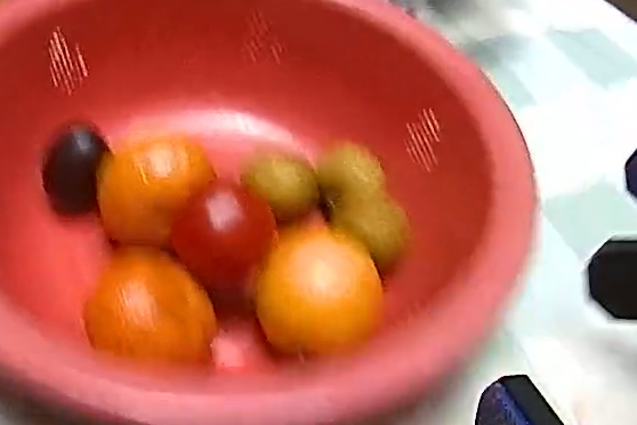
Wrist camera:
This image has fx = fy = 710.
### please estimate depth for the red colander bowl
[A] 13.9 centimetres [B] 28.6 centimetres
B

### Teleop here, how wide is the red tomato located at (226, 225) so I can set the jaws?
2.7 centimetres

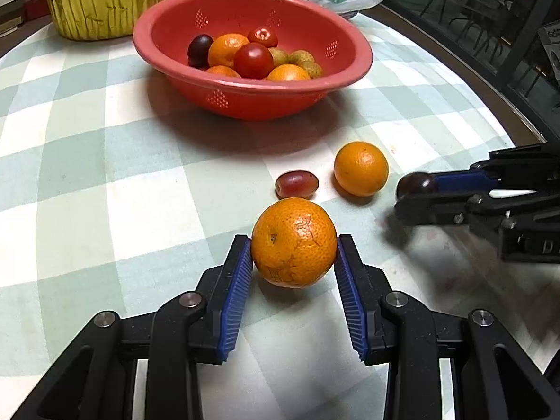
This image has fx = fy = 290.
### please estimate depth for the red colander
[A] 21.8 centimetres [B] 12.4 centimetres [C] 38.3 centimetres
A

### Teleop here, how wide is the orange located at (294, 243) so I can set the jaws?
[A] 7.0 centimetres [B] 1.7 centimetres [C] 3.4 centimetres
C

